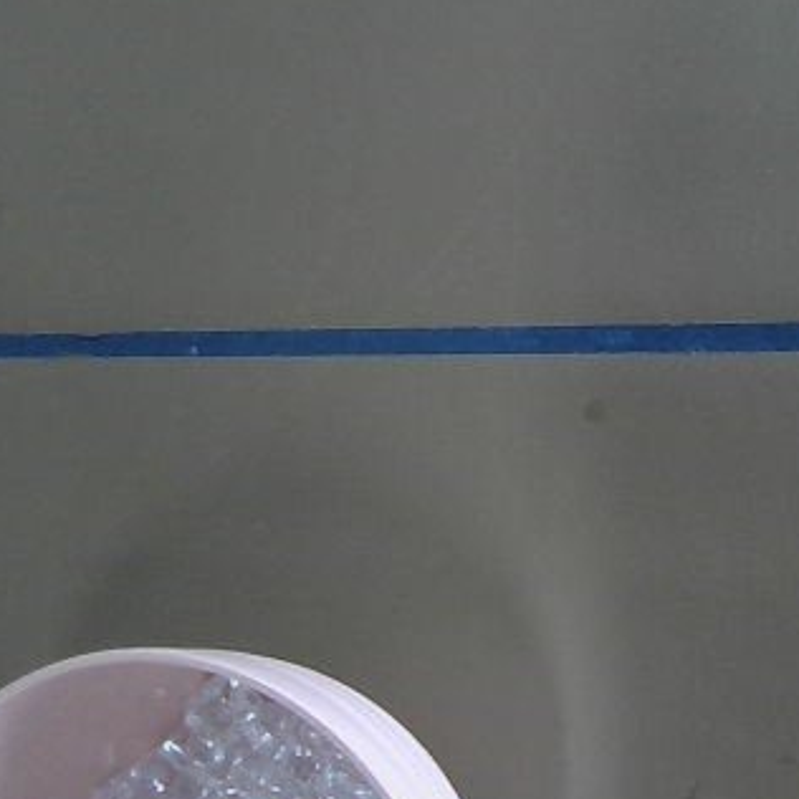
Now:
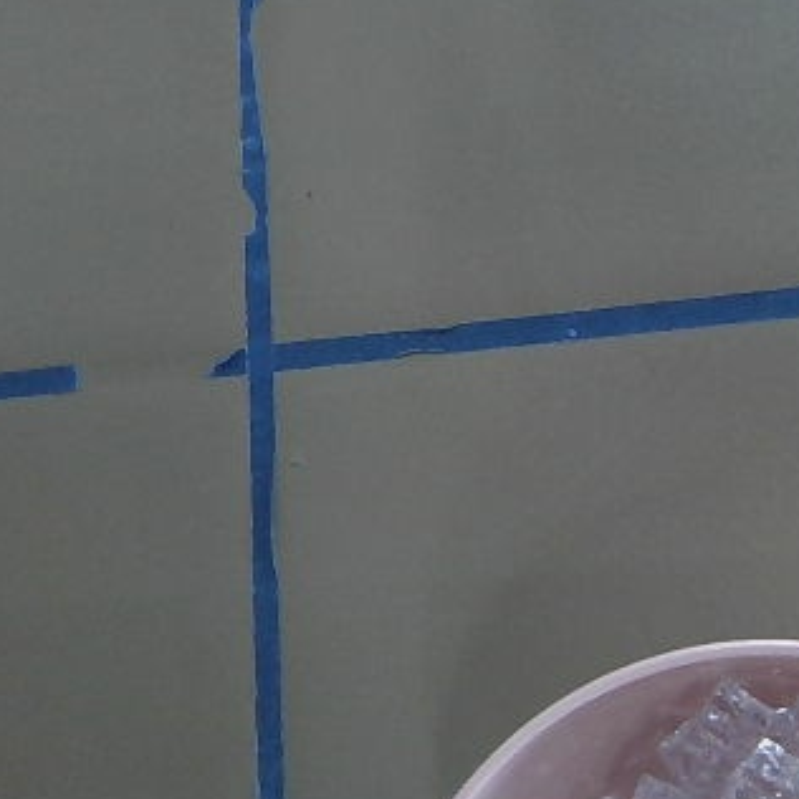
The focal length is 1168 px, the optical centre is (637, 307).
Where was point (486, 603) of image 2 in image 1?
[103, 576]
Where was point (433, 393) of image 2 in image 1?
[80, 391]
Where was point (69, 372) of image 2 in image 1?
out of view
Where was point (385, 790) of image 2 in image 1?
hidden
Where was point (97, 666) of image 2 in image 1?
out of view
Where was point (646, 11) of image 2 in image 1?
[282, 66]
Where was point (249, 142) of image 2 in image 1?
out of view
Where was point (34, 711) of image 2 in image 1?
out of view
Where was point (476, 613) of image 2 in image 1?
[95, 583]
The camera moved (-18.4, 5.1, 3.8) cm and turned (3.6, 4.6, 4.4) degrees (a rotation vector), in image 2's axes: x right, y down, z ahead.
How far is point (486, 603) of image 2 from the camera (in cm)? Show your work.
Match in image 1: (103, 576)
Lens distortion: small
Corrected for the turn = (103, 576) rotated by (-3.6, -4.6, -4.4) degrees = (1, 714)
Shift in x = 1 − 486 = -485 px
Pixels from centre = 1 − 637 = -636 px
Depth = (focal length × move right − pixels from centre × move ahead) / shift = (1168 × (-18.4) − (-636) × 3.8) / (-485) = (-21491.2 − (-2416.8)) / (-485) = -19074.4 / (-485) = 39.3 cm
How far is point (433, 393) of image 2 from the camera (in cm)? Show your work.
Match in image 1: (80, 391)
Lens distortion: small
Corrected for the turn = (80, 391) rotated by (-3.6, -4.6, -4.4) degrees = (-33, 519)
Shift in x = -33 − 433 = -466 px
Pixels from centre = -33 − 637 = -670 px
Depth = (focal length × move right − pixels from centre × move ahead) / shift = (1168 × (-18.4) − (-670) × 3.8) / (-466) = (-21491.2 − (-2546)) / (-466) = -18945.2 / (-466) = 40.7 cm
